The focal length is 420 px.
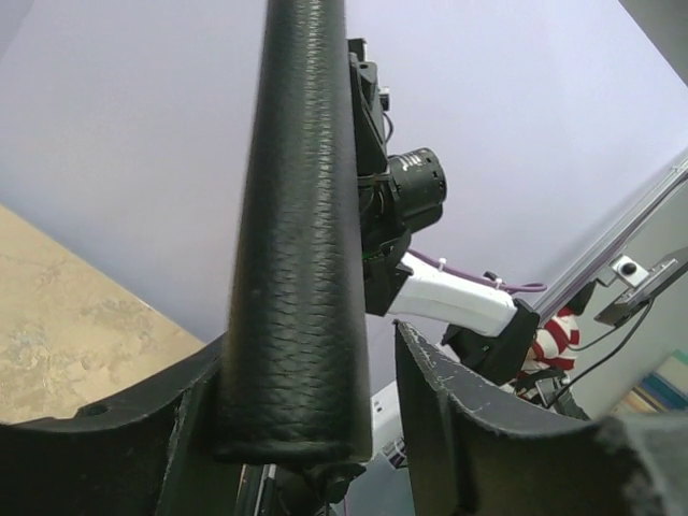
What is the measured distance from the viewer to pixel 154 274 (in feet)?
2.66

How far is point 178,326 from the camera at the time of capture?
788mm

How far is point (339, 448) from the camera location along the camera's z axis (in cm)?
8.1

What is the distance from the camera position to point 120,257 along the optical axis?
79.8 centimetres

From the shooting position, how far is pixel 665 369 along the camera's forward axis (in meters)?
2.45

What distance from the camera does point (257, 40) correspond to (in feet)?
2.30

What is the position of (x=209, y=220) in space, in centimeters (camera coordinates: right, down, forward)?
(-26.6, -7.6, 78.4)

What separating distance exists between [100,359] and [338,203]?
24.72 inches

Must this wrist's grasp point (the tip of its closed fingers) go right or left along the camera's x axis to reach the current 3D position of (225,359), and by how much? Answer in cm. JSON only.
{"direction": "left", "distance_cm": 2.0}

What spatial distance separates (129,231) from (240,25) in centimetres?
42.1

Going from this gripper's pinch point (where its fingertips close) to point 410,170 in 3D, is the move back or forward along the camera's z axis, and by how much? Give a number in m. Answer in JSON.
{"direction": "forward", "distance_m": 0.220}

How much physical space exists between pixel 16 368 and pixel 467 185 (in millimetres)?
729

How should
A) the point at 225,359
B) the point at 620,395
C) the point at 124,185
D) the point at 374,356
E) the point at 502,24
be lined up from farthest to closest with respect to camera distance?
the point at 620,395, the point at 374,356, the point at 124,185, the point at 502,24, the point at 225,359

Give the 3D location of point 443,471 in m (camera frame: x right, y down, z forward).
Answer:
(0.016, 0.036, 0.071)

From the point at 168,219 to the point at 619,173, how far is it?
85.1cm

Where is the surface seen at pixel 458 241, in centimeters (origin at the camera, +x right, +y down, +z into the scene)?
(20.7, -3.9, 80.8)

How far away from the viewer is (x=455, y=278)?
485 millimetres

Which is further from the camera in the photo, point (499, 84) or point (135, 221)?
point (135, 221)

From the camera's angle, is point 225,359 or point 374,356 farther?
point 374,356

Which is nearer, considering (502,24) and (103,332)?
(103,332)

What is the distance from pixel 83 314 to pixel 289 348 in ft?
2.25

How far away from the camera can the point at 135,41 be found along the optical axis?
27.34 inches

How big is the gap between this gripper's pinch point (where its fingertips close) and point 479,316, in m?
0.40

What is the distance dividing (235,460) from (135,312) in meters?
0.74

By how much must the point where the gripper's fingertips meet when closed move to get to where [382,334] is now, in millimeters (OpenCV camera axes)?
(73, 128, 723)

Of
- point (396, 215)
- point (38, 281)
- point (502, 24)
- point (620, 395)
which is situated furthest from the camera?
point (620, 395)

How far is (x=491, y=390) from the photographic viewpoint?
8.8 centimetres
